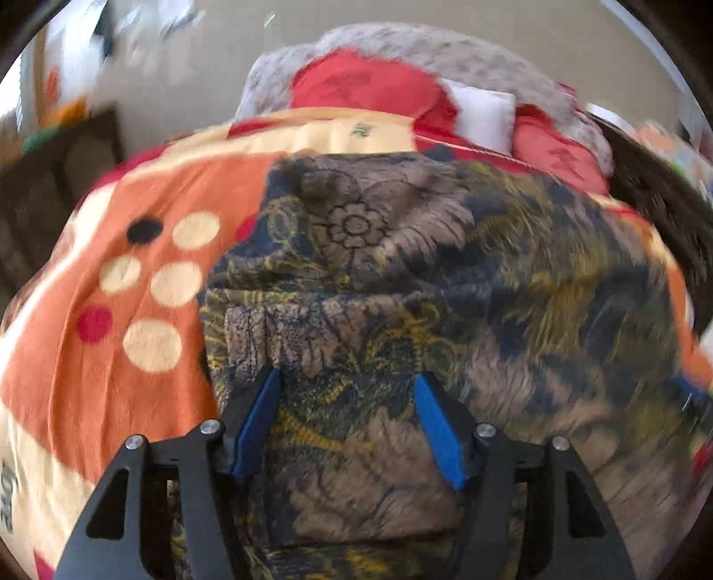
Does the spot at pixel x=354, y=327 or the spot at pixel x=319, y=108 sit farther from the camera? Return JSON.
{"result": "spot at pixel x=319, y=108"}

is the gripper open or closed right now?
it's open

Which lies at the greater depth: the white pillow at x=481, y=111 or the spot at pixel x=382, y=113? Return JSON.
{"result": "white pillow at x=481, y=111"}

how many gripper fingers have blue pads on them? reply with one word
two

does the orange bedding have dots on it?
yes, it has dots

Compute the norm of the vector from the spot at pixel x=319, y=108 to the white pillow at x=481, y=111. Measure in inches. Return JSON.
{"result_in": 18.5}

